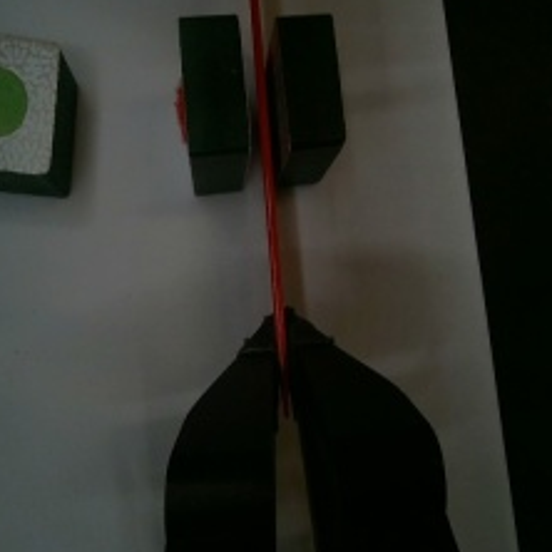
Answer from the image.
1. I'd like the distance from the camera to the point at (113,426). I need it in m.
0.143 m
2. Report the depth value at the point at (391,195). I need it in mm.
158 mm
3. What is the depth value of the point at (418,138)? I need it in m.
0.160 m
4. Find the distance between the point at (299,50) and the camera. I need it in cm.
12.8 cm
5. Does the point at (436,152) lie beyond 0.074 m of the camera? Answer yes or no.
Yes
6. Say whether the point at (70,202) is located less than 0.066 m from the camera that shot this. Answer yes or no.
No
